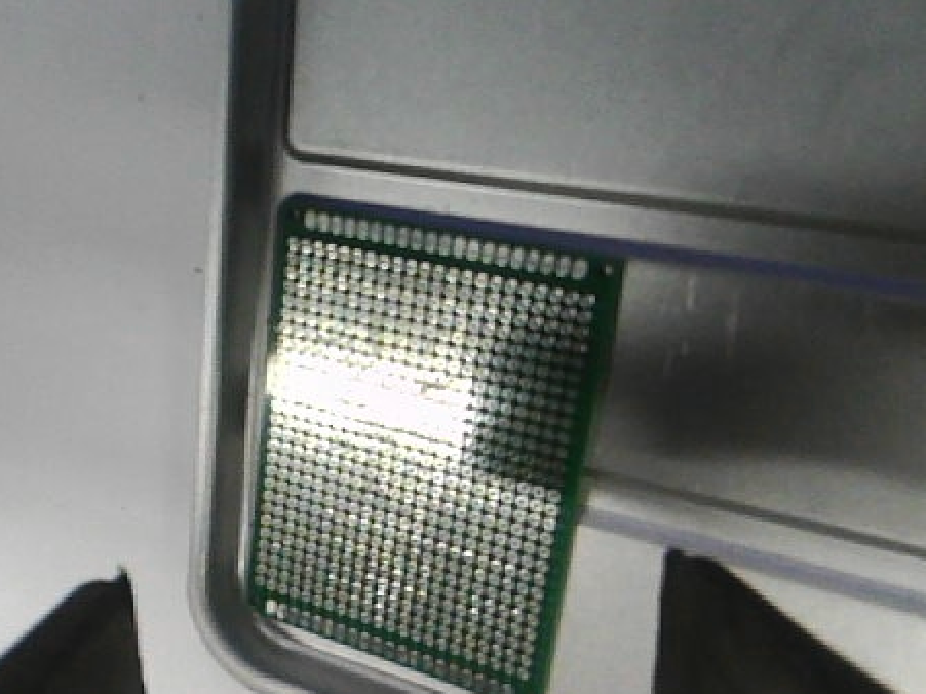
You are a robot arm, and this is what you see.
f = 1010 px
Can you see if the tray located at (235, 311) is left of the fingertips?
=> yes
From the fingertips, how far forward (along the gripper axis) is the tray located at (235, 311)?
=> roughly 0.077 meters
